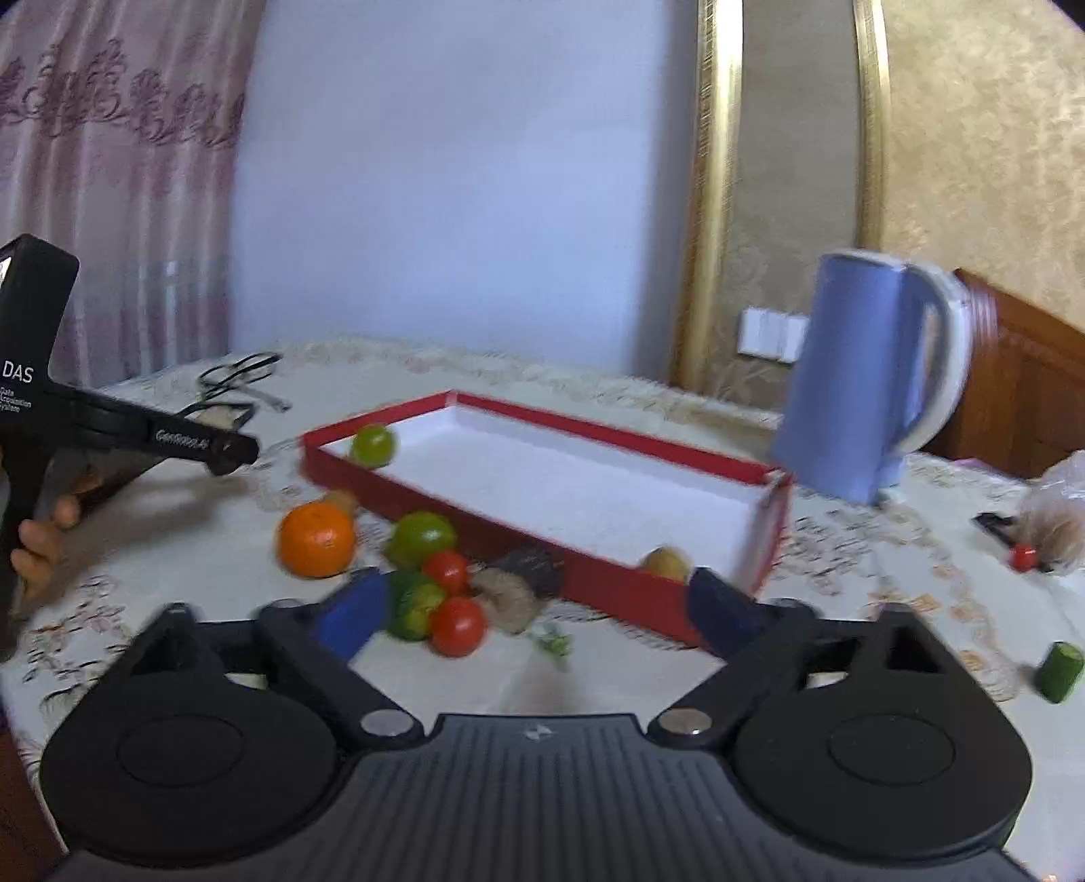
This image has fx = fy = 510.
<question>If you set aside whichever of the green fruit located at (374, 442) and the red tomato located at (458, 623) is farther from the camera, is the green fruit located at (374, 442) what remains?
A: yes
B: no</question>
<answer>B</answer>
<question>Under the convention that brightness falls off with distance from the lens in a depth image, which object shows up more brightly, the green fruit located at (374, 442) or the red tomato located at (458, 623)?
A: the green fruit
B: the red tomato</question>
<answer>B</answer>
